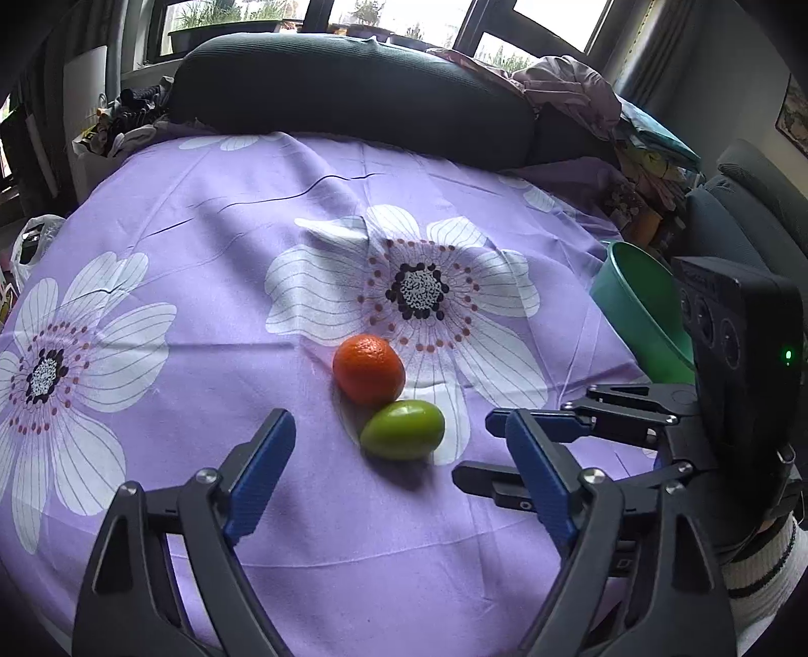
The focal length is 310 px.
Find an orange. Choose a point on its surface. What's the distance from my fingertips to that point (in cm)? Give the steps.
Where the fingertips would meet: pixel (404, 411), depth ≈ 13.1 cm
Orange: pixel (368, 370), depth ≈ 15.5 cm
Ahead = object depth - fingertip depth = 15.5 - 13.1 = 2.4 cm
Right of the fingertips ≈ -1.8 cm
Down from the fingertips ≈ -1.5 cm
Distance = √(ahead² + right² + down²) = √(2.4² + (-1.8)² + (-1.5)²) = 3.4 cm
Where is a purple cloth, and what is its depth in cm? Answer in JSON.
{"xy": [189, 304], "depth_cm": 17.4}
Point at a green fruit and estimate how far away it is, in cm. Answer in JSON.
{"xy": [408, 429], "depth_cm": 14.8}
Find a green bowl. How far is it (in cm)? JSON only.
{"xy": [649, 295], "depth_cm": 33.5}
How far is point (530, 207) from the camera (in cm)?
45.7
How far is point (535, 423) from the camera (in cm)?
10.2
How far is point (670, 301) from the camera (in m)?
0.316
